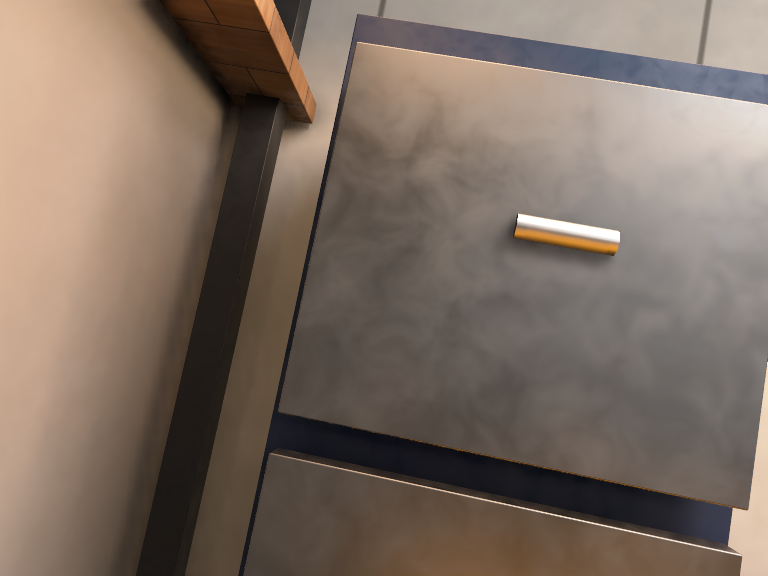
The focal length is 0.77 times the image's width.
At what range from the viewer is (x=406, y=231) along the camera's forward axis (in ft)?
2.020

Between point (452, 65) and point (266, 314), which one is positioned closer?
point (452, 65)

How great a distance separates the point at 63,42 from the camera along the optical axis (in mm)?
619

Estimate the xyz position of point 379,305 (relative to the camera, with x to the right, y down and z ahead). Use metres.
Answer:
(-0.005, 0.018, 0.609)

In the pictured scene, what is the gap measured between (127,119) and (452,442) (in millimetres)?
564

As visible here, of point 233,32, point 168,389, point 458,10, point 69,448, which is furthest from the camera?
point 458,10

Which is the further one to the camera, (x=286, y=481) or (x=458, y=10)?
(x=458, y=10)

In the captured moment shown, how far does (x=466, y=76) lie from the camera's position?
631 millimetres

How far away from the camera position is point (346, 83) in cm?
70.8

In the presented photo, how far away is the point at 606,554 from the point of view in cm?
56.7

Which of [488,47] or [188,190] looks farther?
[188,190]

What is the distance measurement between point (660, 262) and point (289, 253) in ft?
2.243

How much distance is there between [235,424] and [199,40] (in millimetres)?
640

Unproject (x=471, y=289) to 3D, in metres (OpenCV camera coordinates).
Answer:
(0.088, 0.002, 0.604)

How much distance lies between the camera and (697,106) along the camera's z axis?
0.611 m

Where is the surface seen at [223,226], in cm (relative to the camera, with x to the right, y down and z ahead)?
(-27.0, -10.4, 100.9)

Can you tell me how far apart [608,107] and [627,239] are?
139 millimetres

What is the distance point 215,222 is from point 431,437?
0.689m

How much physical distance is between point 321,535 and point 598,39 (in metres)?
0.997

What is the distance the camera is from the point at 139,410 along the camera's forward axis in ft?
3.109

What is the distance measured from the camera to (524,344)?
1.951ft

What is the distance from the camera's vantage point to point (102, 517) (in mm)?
893

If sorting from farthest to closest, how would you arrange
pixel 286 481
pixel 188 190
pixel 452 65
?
pixel 188 190 > pixel 452 65 > pixel 286 481
